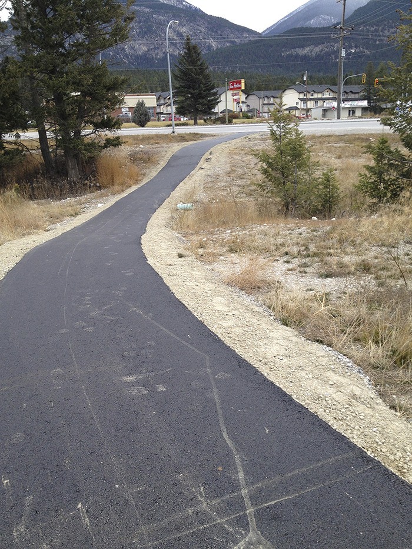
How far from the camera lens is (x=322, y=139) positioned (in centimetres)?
2845

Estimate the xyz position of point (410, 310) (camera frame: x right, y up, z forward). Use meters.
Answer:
(2.44, -0.43, 4.86)

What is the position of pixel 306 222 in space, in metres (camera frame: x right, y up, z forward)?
(2.79, 1.45, 11.29)

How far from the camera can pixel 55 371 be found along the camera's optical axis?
4070 millimetres

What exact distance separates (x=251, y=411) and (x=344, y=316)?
2.20 m

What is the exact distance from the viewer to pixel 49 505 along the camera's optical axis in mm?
2559

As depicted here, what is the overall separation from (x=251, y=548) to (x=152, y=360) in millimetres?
2205

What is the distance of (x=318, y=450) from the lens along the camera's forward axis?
9.77ft

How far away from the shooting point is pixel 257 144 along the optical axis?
27391mm

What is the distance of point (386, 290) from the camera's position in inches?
228

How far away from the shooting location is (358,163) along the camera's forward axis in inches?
830

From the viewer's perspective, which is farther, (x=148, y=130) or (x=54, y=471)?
(x=148, y=130)

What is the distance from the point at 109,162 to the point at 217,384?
18220 mm

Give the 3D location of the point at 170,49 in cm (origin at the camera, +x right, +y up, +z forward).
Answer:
(-295, 1892, 3431)

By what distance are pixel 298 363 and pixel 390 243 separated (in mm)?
5284

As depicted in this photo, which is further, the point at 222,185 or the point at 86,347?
the point at 222,185

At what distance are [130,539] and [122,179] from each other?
1801 cm

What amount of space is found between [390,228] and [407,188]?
4.28 meters

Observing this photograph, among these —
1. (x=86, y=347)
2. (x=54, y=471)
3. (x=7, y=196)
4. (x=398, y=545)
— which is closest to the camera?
(x=398, y=545)

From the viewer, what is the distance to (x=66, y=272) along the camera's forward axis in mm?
7242

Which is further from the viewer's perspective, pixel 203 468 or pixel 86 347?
pixel 86 347

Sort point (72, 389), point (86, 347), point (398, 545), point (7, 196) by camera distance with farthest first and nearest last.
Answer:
point (7, 196), point (86, 347), point (72, 389), point (398, 545)

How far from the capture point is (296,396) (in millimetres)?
3629
